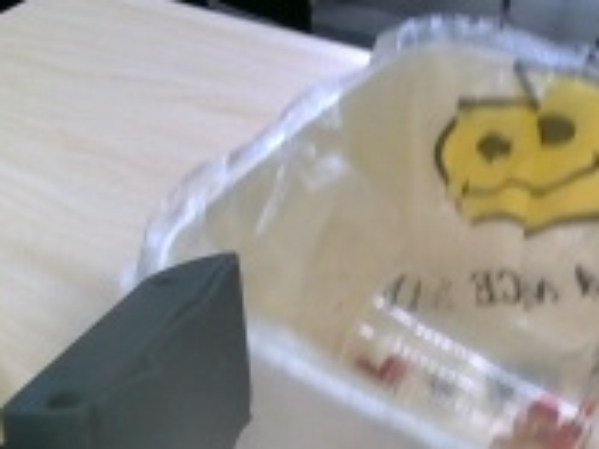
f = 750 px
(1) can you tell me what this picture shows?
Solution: a dark grey gripper finger is next to a clear plastic bag or container with a yellow smiley face and some writing on it, on a light wooden table.
(2) Measure how far point (66, 179) and point (107, 169) are from each other. Give it in inches. Digits only.
Solution: 1.0
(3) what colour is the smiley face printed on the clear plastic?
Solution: yellow with black lines
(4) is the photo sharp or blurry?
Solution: it's fairly blurry and low resolution.
(5) Any idea how far point (241, 179) is from the spot at pixel (511, 402) in inches? Digits only.
Solution: 6.1
(6) How distant is point (97, 282) from point (432, 183) in inches? Digits only.
Solution: 8.4
